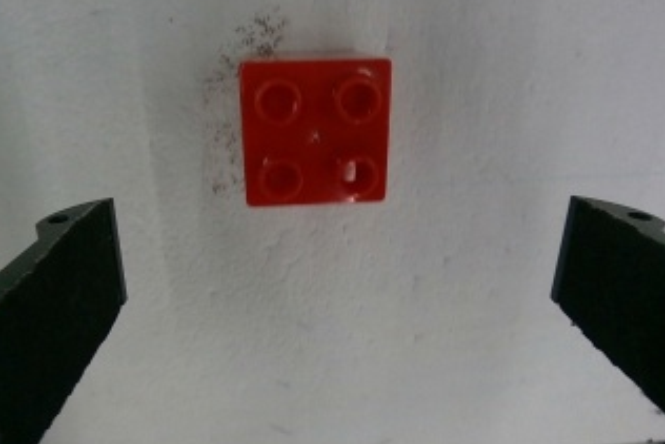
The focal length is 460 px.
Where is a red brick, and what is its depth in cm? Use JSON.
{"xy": [316, 131], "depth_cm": 11.7}
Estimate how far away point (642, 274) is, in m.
0.08
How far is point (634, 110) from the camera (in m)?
0.14
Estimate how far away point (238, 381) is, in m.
0.17
